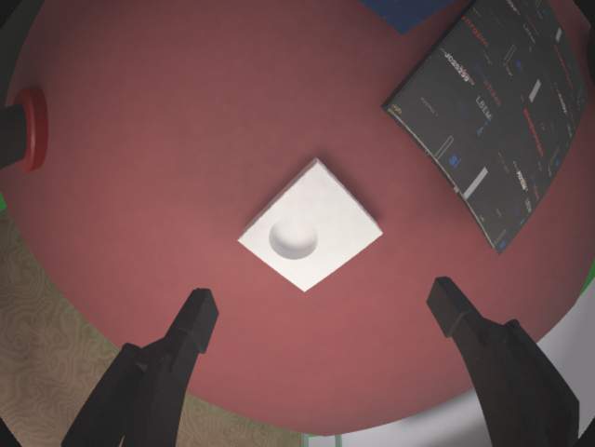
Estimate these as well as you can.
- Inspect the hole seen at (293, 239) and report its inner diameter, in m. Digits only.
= 0.03
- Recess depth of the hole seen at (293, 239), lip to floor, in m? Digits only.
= 0.01
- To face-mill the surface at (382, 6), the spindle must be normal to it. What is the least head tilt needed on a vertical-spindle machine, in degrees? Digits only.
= 90
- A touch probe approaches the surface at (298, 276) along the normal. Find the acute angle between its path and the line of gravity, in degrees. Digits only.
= 0
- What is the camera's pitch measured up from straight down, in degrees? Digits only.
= 27
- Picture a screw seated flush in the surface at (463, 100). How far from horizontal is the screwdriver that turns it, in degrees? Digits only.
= 90
